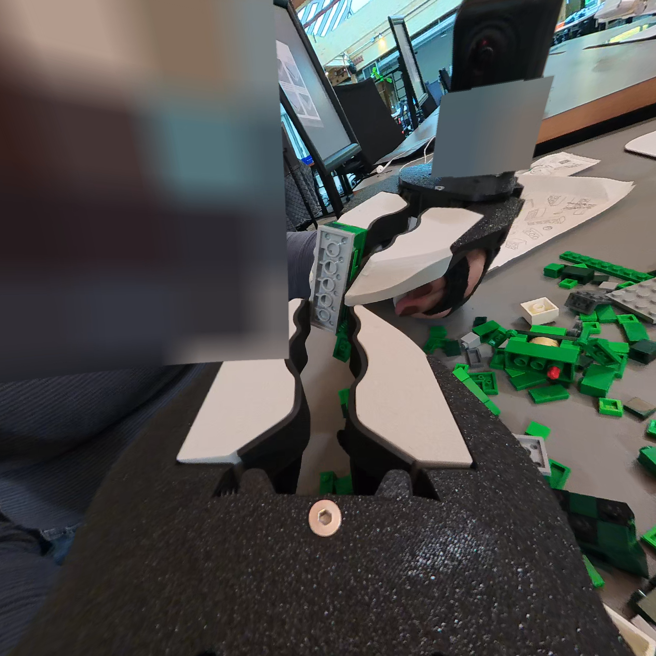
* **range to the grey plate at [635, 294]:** 0.173m.
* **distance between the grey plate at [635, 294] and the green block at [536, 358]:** 0.085m.
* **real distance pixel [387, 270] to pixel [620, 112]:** 0.555m.
